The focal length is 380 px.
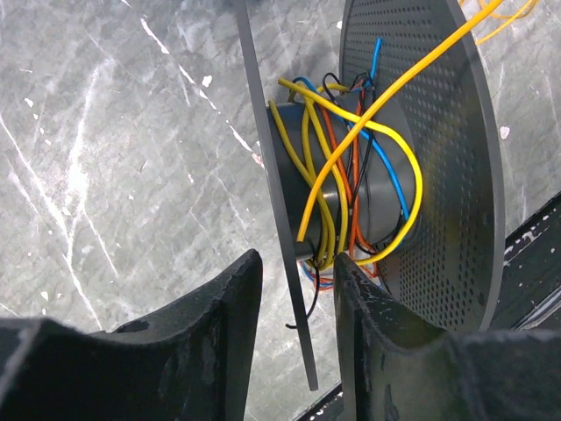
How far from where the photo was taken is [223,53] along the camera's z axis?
29.0 cm

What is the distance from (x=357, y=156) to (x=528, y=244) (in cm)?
23.9

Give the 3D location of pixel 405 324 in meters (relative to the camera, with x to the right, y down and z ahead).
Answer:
(0.026, 0.023, 0.076)

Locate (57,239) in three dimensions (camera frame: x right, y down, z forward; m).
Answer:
(-0.168, 0.022, 0.300)

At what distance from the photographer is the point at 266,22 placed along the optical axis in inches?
11.34

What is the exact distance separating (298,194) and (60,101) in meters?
0.225

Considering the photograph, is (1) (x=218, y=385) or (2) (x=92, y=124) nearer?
(1) (x=218, y=385)

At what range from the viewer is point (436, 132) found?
0.473 feet

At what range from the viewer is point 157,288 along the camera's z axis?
30.5 cm

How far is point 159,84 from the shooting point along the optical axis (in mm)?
291

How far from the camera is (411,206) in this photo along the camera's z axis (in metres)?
0.164

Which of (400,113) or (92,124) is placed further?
(92,124)

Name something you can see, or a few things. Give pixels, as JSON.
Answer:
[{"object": "perforated flange", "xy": [441, 175]}, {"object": "cables", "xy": [344, 195]}]

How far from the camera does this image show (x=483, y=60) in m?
0.294

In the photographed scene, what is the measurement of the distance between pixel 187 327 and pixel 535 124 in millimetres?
336

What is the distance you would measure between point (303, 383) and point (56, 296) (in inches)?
8.17

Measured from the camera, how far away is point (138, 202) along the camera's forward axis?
298 millimetres
